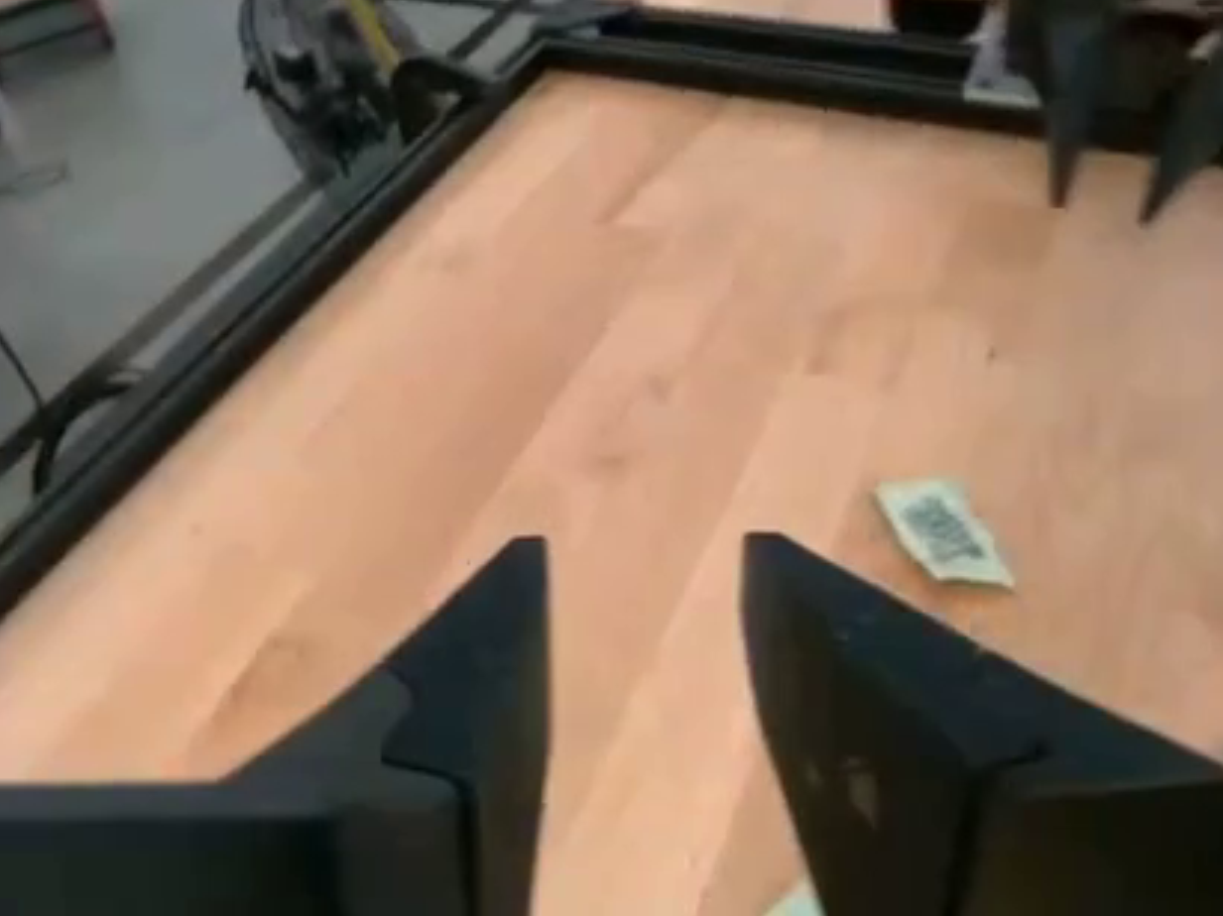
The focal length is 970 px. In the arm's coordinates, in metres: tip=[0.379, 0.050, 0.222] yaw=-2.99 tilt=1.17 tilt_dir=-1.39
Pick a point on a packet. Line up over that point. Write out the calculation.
Packet: at (944, 530)
Where the gripper would land: below the picture
Error right in the picture ≈ 0.131 m
Error up in the picture ≈ 0.174 m
Picture right, in the arm's axes = (cos(yaw), sin(yaw)) = (cos(-2.99), sin(-2.99)) = (-0.989, -0.151)
Picture up, in the arm's axes = (-sin(yaw), cos(yaw)) = (0.151, -0.989)
Move = error right × picture right + error up × picture up = 0.131 × (-0.989, -0.151) + 0.174 × (0.151, -0.989) = (-0.103, -0.192) m
New position = tip + move = (0.379, 0.050) + (-0.103, -0.192) = (0.276, -0.142) m
Distance to move = √((-0.103)² + (-0.192)²) = 0.218 m
Lined up before moving (within 0.02 m)? 0.218 ≥ 0.02, so no
